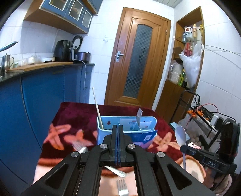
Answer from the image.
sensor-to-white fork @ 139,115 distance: 267 mm
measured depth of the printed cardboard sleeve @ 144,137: 241 mm
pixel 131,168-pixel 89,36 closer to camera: pixel 131,168
